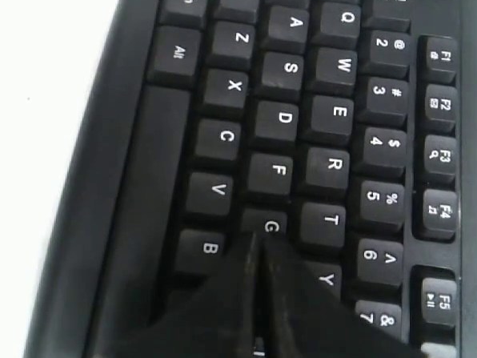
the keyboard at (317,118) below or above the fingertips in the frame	Above.
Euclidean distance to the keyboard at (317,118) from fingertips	0.057 m.
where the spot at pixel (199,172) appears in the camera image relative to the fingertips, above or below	Above.
